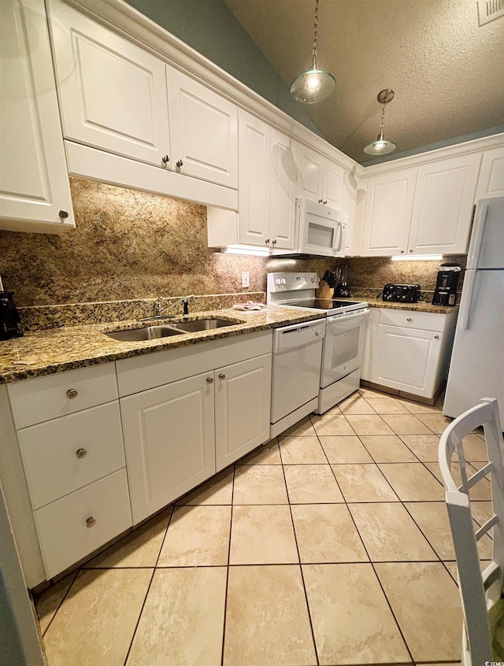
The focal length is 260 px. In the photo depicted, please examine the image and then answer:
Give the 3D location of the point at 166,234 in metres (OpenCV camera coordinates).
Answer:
(-0.58, -0.67, 1.77)

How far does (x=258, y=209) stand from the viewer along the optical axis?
1.92m

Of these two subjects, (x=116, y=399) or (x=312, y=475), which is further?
(x=312, y=475)

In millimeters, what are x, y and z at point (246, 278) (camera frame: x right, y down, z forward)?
(-53, -495, 2344)

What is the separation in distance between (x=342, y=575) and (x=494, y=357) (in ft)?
6.39

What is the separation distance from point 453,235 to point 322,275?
4.23 ft

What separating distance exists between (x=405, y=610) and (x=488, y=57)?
134 inches

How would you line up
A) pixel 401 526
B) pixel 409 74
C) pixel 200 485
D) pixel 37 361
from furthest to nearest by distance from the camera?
pixel 409 74 → pixel 200 485 → pixel 401 526 → pixel 37 361

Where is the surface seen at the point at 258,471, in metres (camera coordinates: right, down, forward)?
(0.04, 0.92, 1.72)

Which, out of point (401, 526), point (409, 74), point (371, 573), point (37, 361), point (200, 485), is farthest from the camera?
point (409, 74)

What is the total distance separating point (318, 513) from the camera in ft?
4.67

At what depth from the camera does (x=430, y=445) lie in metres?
1.99

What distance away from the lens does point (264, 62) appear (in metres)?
2.17

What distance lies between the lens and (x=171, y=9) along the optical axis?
1.57 metres

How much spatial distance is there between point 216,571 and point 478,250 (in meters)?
2.64

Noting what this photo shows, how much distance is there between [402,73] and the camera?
2100mm

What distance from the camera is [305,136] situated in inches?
83.4

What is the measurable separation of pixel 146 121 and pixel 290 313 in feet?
4.70

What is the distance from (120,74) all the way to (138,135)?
0.76 ft

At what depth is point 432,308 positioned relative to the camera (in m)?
2.37

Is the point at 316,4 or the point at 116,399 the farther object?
the point at 316,4

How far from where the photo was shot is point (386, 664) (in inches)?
34.4
